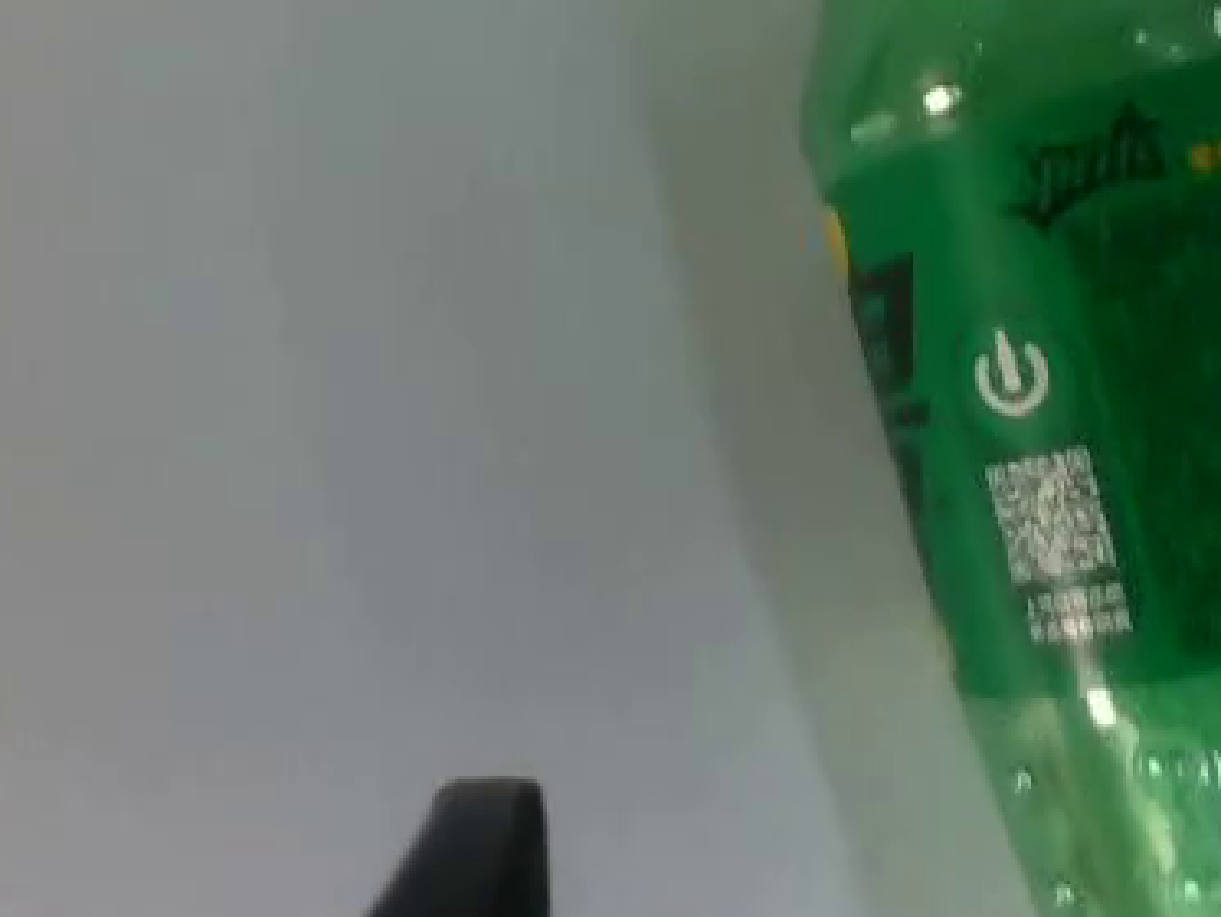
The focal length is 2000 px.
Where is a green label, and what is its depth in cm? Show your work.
Position in the image: (1147, 384)
Opposite edges: (1078, 95), (1217, 664)
Apparent size = √((1217 - 1078)² + (664 - 95)²) = 586 px
True size ≈ 6.0 cm
Distance = focal length · true size / apparent size = 2000 · 6.0 / 586 = 20.5 cm
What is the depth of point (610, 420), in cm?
25.7
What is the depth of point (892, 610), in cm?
25.8
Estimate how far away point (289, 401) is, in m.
0.253
